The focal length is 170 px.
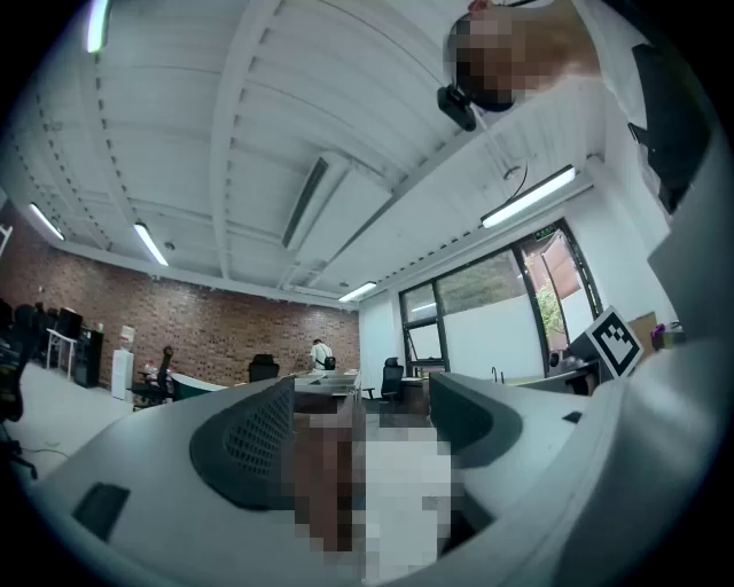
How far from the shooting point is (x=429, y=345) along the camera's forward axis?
3.483m

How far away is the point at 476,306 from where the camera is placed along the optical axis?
287.7 cm

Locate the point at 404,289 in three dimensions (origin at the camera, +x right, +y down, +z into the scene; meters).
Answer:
(0.973, -0.034, 4.256)

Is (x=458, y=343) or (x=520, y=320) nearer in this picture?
(x=520, y=320)

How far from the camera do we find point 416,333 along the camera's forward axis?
3799 mm

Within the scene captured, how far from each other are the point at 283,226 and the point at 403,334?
3332 mm

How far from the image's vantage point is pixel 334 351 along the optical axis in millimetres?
4307

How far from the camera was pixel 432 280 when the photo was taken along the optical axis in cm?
368.7

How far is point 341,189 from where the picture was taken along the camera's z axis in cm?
145.6

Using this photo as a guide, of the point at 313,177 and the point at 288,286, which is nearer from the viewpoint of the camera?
the point at 313,177

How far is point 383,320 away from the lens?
434.0 cm

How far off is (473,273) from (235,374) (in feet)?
17.052

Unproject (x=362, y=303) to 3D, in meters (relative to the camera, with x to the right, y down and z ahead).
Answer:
(-0.071, 0.371, 5.126)

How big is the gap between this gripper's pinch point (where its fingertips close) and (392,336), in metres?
4.013

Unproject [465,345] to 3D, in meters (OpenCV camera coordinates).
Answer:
(1.852, 1.022, 2.876)

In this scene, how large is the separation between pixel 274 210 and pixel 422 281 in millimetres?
3233

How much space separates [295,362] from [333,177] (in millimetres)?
3771

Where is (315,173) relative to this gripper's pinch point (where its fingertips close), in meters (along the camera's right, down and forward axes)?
(-0.440, -1.083, 1.206)

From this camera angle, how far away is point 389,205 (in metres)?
1.890

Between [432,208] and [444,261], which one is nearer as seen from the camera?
[432,208]

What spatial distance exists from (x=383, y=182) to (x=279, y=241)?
5.967ft

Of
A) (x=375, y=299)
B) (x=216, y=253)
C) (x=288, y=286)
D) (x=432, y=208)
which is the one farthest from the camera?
(x=375, y=299)

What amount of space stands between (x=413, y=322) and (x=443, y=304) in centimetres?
81.2

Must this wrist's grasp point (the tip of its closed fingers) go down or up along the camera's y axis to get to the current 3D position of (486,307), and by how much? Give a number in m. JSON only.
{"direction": "down", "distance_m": 0.253}

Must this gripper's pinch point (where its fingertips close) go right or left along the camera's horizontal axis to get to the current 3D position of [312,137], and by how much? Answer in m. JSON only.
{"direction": "left", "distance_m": 0.481}

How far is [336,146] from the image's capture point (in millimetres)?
1328

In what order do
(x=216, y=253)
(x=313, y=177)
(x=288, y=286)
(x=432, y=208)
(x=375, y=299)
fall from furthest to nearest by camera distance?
(x=375, y=299), (x=288, y=286), (x=216, y=253), (x=432, y=208), (x=313, y=177)
